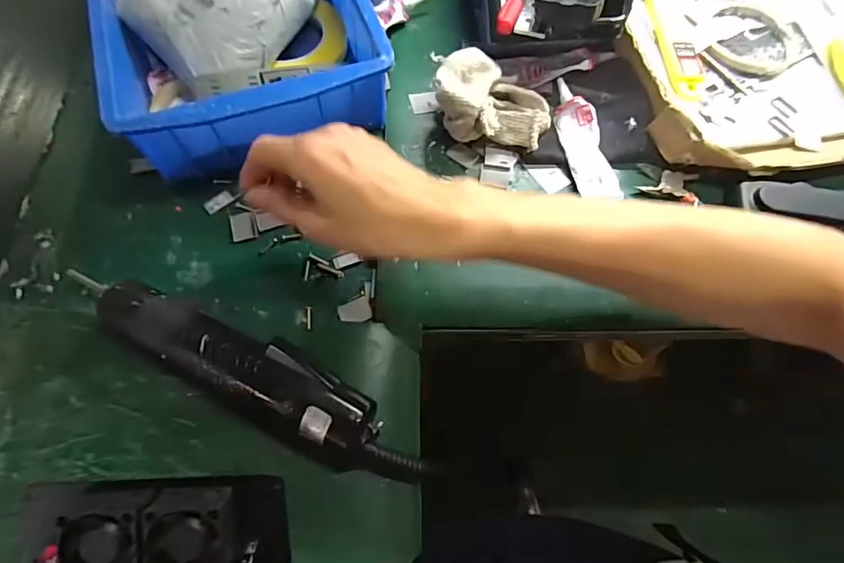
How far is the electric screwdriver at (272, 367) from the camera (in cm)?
30.9
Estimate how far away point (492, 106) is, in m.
0.372
